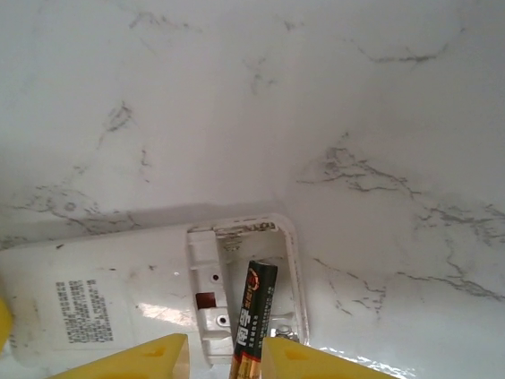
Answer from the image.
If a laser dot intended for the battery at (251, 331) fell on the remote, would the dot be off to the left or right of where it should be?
Left.
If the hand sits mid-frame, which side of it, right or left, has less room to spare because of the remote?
Left.
